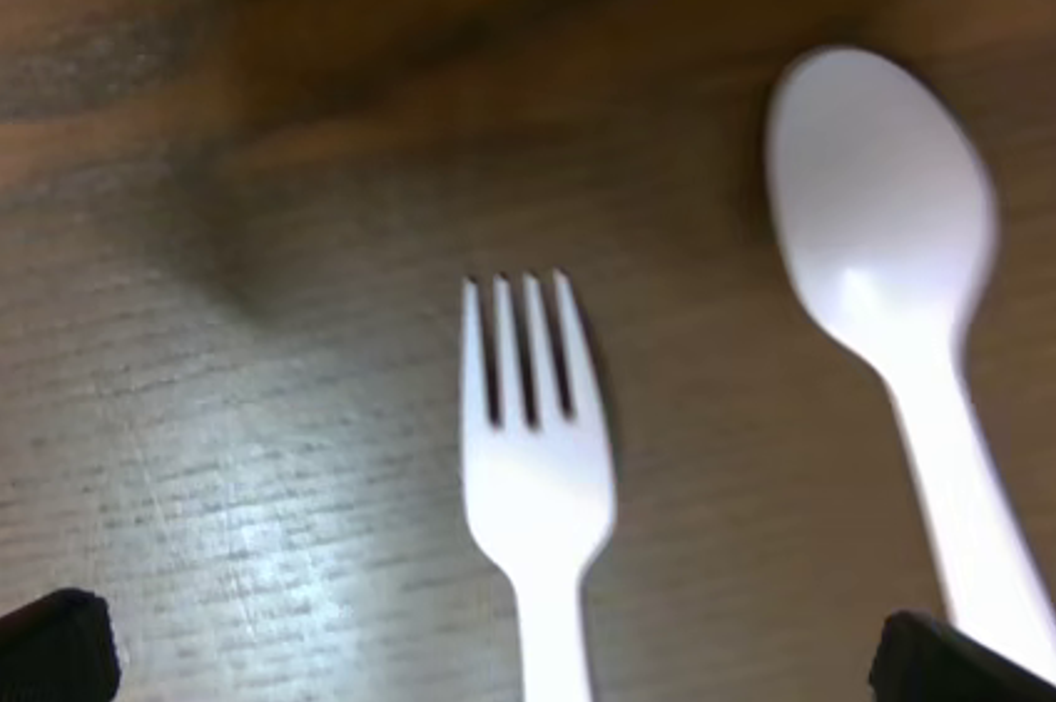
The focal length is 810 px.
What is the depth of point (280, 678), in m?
0.16
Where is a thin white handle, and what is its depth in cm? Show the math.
Location: (999, 608)
Opposite edges: (933, 555), (1014, 523)
Size in pixels = √((1014 - 933)² + (555 - 523)²) = 87 px
Actual size ≈ 1.7 cm
Depth = focal length × actual size / size in pixels = 810 × 1.7 / 87 = 15.8 cm
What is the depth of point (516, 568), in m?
0.15
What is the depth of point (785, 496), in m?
0.15
